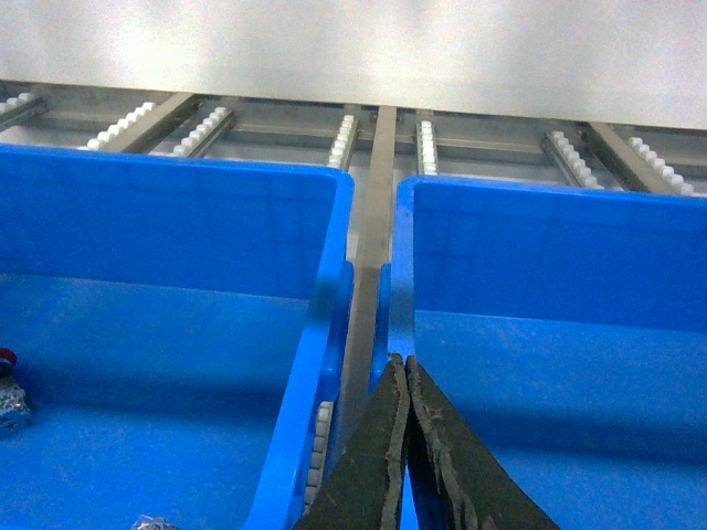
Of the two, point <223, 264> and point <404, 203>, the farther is point <223, 264>.
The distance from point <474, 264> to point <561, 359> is 5.2 inches.
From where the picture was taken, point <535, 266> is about 17.3 inches away.
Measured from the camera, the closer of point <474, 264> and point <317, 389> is point <317, 389>.
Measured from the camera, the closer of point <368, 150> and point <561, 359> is point <561, 359>.
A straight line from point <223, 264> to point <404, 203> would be 8.5 inches long.
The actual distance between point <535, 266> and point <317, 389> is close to 11.7 inches.
